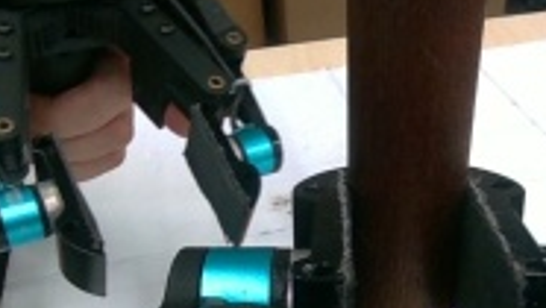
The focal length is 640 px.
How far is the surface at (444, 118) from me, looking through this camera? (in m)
0.085 m.
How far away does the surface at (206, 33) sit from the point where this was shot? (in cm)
22.5 cm.
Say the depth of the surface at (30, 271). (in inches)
15.1 in.
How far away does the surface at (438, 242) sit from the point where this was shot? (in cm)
9.3 cm.
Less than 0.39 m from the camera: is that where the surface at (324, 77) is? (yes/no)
No.
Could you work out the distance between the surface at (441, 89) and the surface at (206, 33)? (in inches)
6.0 in.
